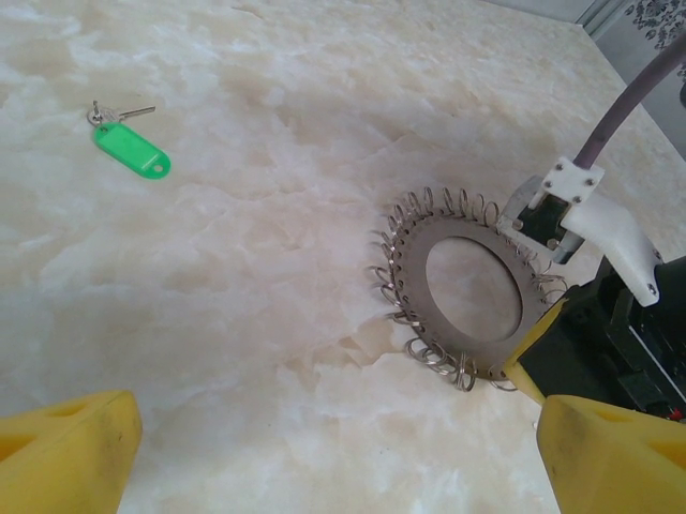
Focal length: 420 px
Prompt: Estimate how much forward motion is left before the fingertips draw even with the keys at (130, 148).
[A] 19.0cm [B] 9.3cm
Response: [A] 19.0cm

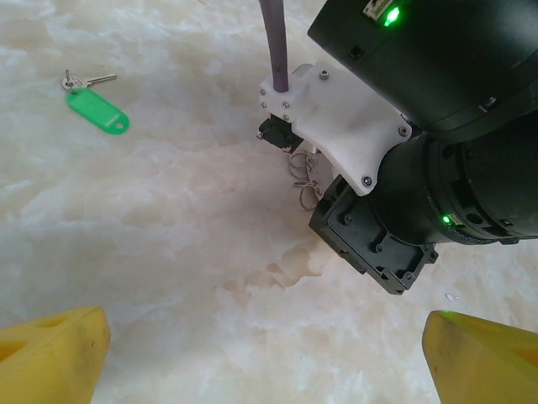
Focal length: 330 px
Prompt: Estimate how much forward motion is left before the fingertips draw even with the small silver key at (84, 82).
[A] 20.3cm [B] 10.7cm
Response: [A] 20.3cm

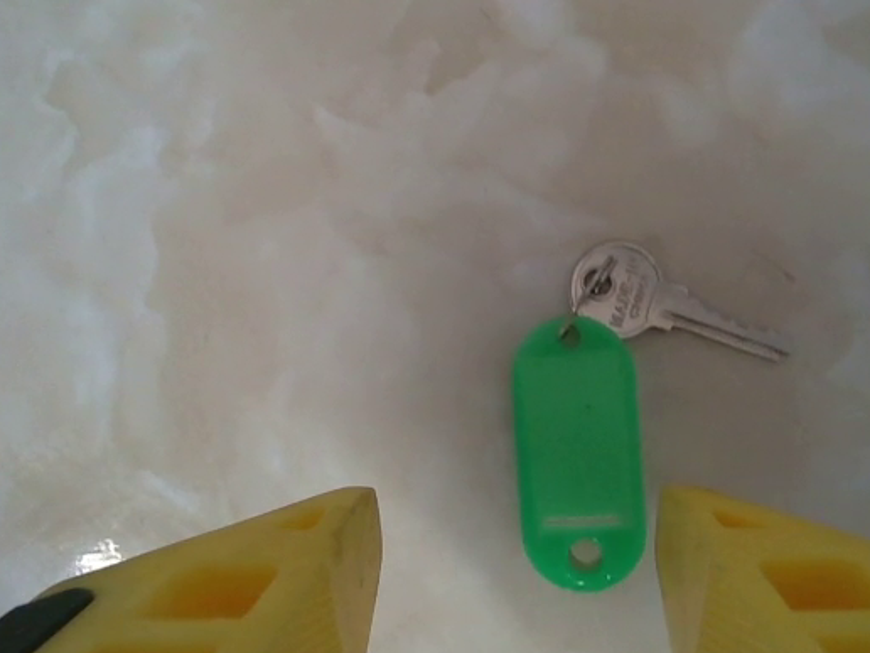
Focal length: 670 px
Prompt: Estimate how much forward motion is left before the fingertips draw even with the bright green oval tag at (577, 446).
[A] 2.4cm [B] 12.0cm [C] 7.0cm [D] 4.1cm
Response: [A] 2.4cm

